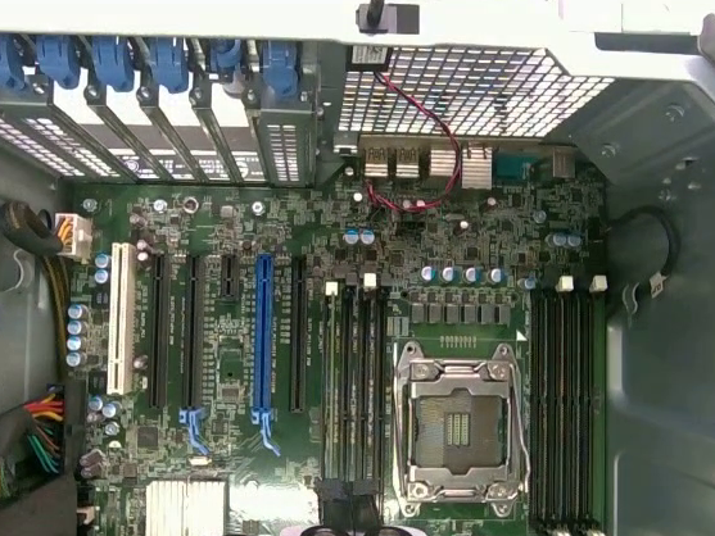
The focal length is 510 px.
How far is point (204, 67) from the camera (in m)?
0.193
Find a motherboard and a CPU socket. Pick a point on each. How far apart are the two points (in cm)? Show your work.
Motherboard: pixel (280, 343), depth ≈ 30.1 cm
CPU socket: pixel (460, 452), depth ≈ 29.8 cm
Offset across the image ≈ 12.4 cm
Depth offset = 30.1 - 29.8 = 0.3 cm
Straight-line distance = √(offset across the image² + depth offset²) = √(12.4² + 0.3²) = 12.4 cm
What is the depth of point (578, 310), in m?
0.302
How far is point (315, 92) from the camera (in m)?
0.196
